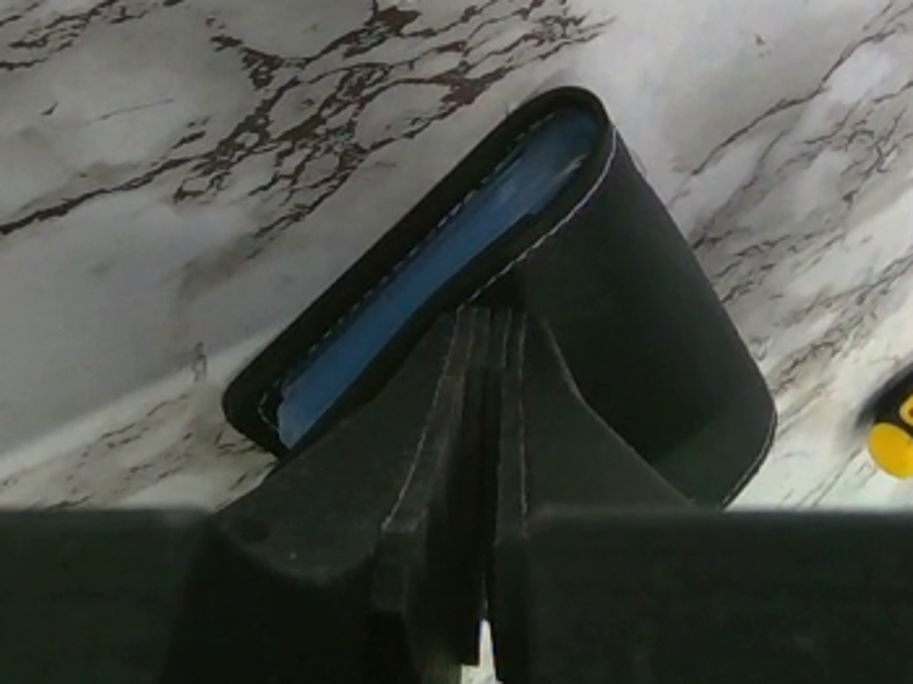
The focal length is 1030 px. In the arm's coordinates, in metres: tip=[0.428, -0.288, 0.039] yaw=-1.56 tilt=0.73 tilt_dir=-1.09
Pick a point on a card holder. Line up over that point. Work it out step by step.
Card holder: pixel (583, 275)
Spot straight below the gripper: (416, 271)
Offset right in the image ≈ 0.017 m
Offset up in the image ≈ 0.003 m
Image right, in the arm's axes = (cos(yaw), sin(yaw)) = (cos(-1.56), sin(-1.56)) = (0.011, -1.000)
Image up, in the arm's axes = (-sin(yaw), cos(yaw)) = (1.000, 0.011)
Move = offset right × image right + offset up × image up = 0.017 × (0.011, -1.000) + 0.003 × (1.000, 0.011) = (0.003, -0.017) m
Target = tip + move = (0.428, -0.288) + (0.003, -0.017) = (0.431, -0.305) m
Distance to move = √(0.003² + (-0.017)²) = 0.017 m
Lined up before the move (within 0.02 m)? 0.017 < 0.02, so yes
